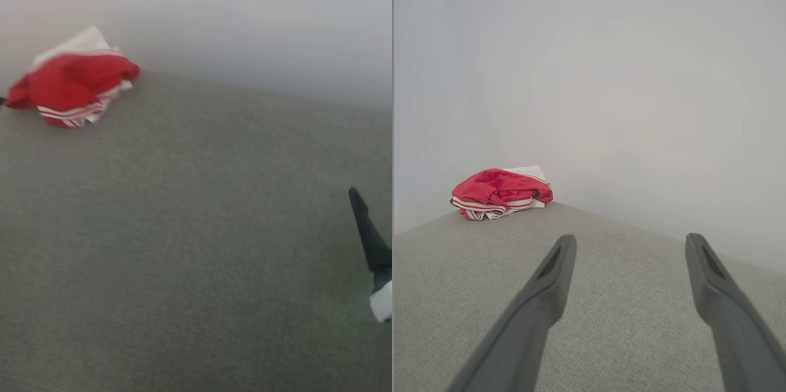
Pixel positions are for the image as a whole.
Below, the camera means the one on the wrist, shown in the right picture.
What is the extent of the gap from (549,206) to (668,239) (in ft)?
0.832

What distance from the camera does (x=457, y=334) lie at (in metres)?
0.287

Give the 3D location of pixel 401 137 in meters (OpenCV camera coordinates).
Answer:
(-0.556, -0.174, 0.860)

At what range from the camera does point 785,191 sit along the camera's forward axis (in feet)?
1.347

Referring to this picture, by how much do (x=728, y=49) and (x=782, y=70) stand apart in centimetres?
8.5

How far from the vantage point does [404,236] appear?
20.00 inches

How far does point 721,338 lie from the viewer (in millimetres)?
67

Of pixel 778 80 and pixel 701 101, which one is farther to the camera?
pixel 701 101

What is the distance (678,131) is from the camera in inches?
19.50

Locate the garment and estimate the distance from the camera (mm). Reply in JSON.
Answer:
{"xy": [500, 191], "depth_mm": 537}

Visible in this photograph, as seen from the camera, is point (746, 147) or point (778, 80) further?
point (746, 147)

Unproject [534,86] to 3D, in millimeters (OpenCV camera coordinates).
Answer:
(-138, -276, 700)

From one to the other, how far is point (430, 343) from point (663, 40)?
52.9 cm

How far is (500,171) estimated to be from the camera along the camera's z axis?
1.839ft

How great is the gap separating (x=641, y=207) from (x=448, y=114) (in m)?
0.722

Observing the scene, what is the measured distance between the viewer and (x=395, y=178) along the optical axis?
0.874 metres

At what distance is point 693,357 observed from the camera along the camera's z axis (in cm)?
22.9
